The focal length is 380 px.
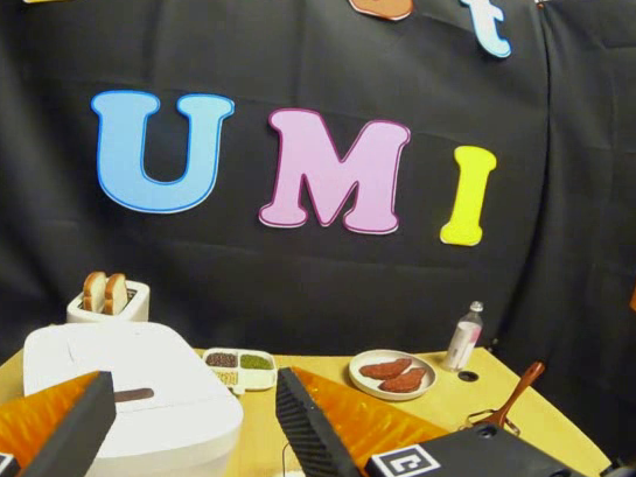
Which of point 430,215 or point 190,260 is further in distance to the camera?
point 430,215

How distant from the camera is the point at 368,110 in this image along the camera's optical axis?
861mm

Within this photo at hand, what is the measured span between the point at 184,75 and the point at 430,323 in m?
0.973

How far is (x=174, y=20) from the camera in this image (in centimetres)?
70.0

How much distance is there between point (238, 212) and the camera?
834 mm

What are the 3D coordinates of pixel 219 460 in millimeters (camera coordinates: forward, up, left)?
(329, -274, 79)

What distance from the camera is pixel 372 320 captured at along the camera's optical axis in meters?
0.969

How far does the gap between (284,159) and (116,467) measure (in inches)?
29.59

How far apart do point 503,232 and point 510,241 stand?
5.0 cm

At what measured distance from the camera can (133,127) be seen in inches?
28.92

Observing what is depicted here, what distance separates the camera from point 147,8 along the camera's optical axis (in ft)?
2.211

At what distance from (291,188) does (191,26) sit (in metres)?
0.505

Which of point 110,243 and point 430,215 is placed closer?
point 110,243

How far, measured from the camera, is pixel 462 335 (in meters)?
0.833

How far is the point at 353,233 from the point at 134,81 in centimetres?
66.6

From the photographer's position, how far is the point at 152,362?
443mm

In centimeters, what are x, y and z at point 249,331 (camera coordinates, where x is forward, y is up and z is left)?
(89.2, -26.4, 15.8)

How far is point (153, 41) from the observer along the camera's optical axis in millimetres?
697

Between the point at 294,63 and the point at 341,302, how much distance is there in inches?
26.27

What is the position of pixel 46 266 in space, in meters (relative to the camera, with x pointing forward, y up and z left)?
(0.717, -0.093, 0.636)
